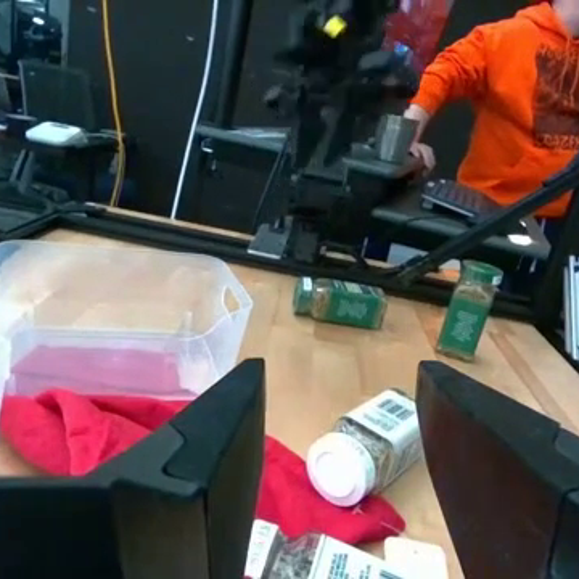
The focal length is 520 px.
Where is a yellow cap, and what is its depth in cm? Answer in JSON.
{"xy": [333, 29], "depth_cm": 49.1}
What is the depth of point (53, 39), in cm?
303.6
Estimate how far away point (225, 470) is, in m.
0.069
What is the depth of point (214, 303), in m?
0.521
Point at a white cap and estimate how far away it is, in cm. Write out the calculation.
Position in the image: (340, 464)
Opposite edges: (314, 443), (365, 494)
Size in the image = sqrt((365 - 314)^2 + (494 - 443)^2) = 72 px
True size: about 4.5 cm
Distance = focal length * true size / size in the image = 520 * 4.5 / 72 = 32.5 cm
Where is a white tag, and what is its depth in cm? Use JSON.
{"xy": [344, 557], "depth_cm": 24.2}
